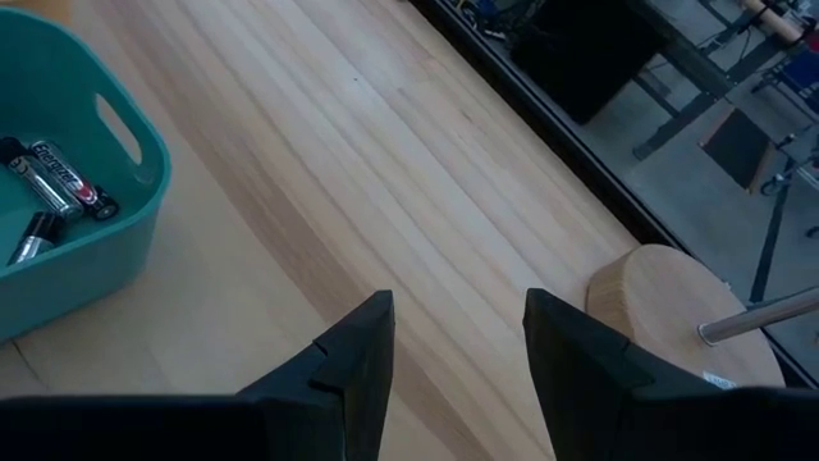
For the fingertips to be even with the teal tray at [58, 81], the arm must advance 8.1 cm.
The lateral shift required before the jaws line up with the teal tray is 15.2 cm left.
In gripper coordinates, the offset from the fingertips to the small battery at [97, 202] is 14.6 cm left, 0.5 cm up and 7.6 cm forward.
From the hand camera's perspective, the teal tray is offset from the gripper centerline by 5.4 cm up.
